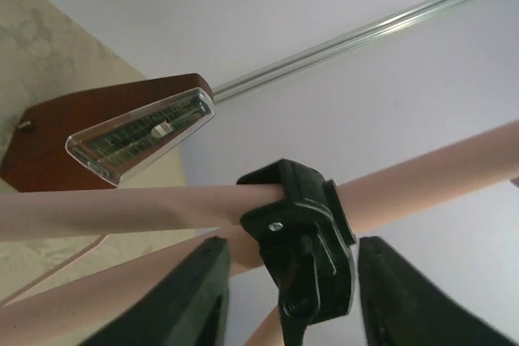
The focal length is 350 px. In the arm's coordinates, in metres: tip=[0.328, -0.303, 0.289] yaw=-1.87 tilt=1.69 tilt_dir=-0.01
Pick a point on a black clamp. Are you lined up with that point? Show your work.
Black clamp: pixel (300, 243)
Where the gripper would land if lowered straight down: (292, 255)
Gap right in the image ≈ 0.004 m
Gap up in the image ≈ 0.017 m
Image right, in the arm's axes = (cos(yaw), sin(yaw)) = (cos(-1.87), sin(-1.87)) = (-0.295, -0.956)
Image up, in the arm's axes = (-sin(yaw), cos(yaw)) = (0.956, -0.295)
Move = gap right × image right + gap up × image up = 0.004 × (-0.295, -0.956) + 0.017 × (0.956, -0.295) = (0.015, -0.009) m
Target = tip + move = (0.328, -0.303) + (0.015, -0.009) = (0.343, -0.312) m
Length of the move = √(0.015² + (-0.009)²) = 0.017 m
Lined up (within 0.02 m)? 0.017 < 0.02, so yes
